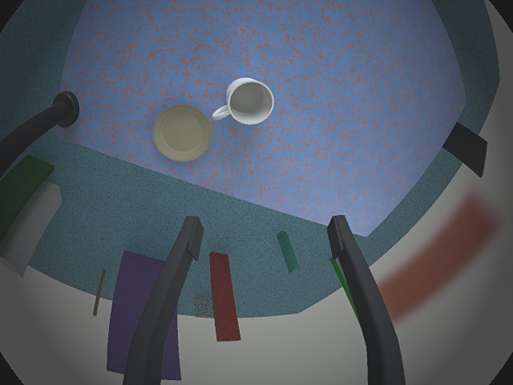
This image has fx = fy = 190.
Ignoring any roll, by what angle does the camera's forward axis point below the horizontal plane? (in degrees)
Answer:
50
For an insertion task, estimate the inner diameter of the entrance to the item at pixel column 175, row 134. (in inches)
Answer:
5.2
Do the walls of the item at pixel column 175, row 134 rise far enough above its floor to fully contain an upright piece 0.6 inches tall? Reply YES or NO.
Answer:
NO.
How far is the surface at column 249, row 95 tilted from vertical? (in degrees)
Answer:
90
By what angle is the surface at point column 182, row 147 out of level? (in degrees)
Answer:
2
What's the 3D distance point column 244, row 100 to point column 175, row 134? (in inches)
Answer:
6.6
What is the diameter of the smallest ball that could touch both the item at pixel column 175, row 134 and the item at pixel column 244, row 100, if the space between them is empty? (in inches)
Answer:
0.9
